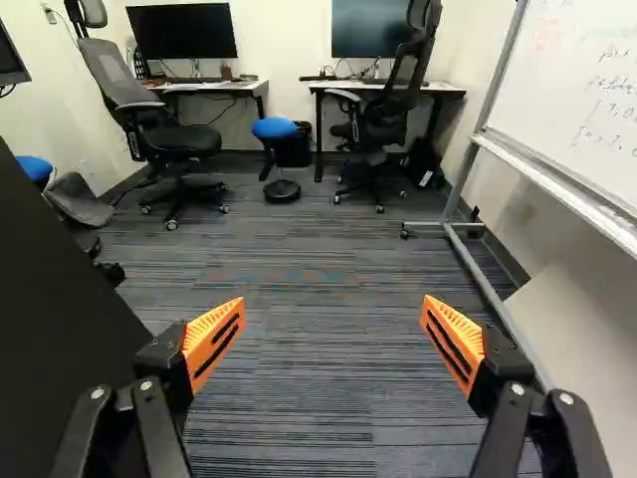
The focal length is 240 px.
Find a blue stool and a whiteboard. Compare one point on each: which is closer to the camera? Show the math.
Blue stool: pixel (273, 131), depth: about 158.7 cm
Whiteboard: pixel (564, 104), depth: about 74.7 cm
Compare the depths: 74.7 < 158.7
Closer: whiteboard
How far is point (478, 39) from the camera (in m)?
1.674
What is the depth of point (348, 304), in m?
1.191
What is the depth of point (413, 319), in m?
1.129
